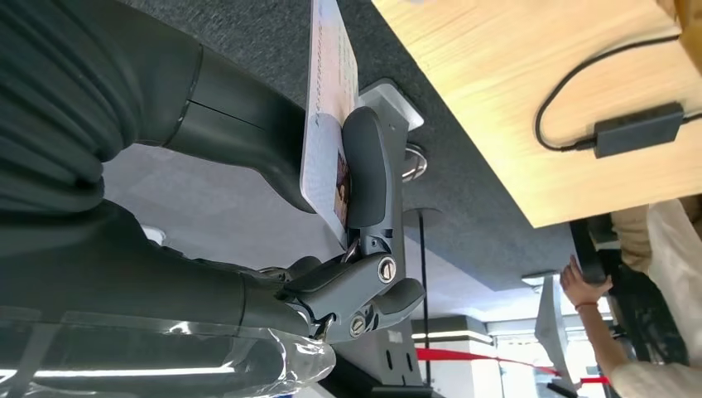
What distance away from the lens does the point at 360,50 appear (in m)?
1.24

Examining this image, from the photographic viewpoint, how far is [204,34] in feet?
4.00

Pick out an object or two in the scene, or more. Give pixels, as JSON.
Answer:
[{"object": "ID card", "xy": [329, 123]}]

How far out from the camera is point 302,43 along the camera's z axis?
125.4 cm

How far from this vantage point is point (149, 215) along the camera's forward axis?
2743 mm
